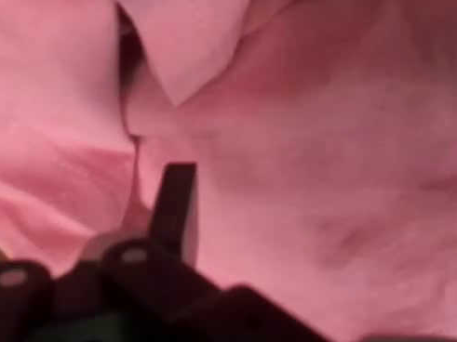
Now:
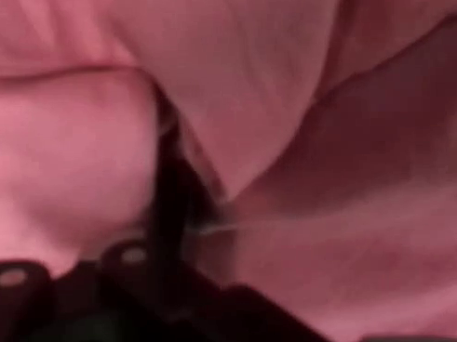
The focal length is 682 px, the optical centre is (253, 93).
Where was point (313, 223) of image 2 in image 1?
[258, 110]
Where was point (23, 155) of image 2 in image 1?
[13, 34]
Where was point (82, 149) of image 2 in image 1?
[60, 31]
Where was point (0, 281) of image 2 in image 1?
on the gripper
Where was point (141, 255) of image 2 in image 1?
on the gripper
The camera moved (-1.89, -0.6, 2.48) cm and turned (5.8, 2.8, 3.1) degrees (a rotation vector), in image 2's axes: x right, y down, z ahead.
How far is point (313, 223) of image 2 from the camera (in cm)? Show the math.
Match in image 1: (258, 110)
Lens distortion: small
With the camera's turn undone = (258, 110) rotated by (-5.8, -2.8, -3.1) degrees = (227, 180)
Disparity in x = 227 - 313 = -86 px
Pixels from centre = 227 - 253 = -26 px
Depth = (focal length * move right - pixels from centre * move ahead) / disparity = (682 * (-1.89) - (-26) * 2.48) / (-86) = (-1288.98 - (-64.48)) / (-86) = -1224.5 / (-86) = 14.2 cm
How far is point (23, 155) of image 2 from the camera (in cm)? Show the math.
Match in image 1: (13, 34)
Lens distortion: small
With the camera's turn undone = (13, 34) rotated by (-5.8, -2.8, -3.1) degrees = (-25, 117)
Disparity in x = -25 - 23 = -48 px
Pixels from centre = -25 - 253 = -278 px
Depth = (focal length * move right - pixels from centre * move ahead) / disparity = (682 * (-1.89) - (-278) * 2.48) / (-48) = (-1288.98 - (-689.44)) / (-48) = -599.54 / (-48) = 12.5 cm
